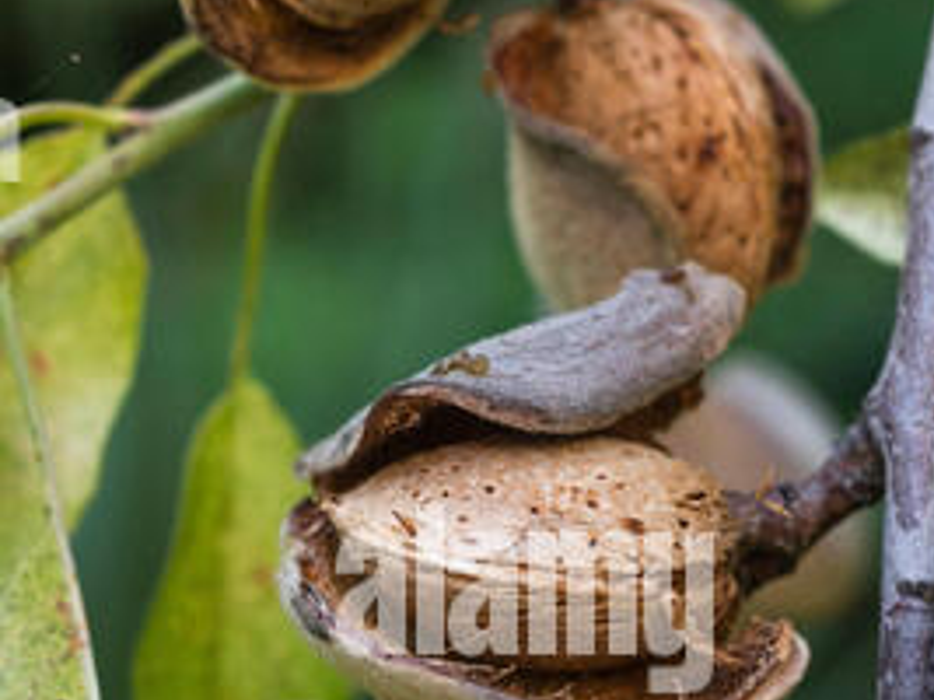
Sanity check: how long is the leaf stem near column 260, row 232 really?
0.027 m

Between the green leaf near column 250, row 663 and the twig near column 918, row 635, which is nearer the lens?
the twig

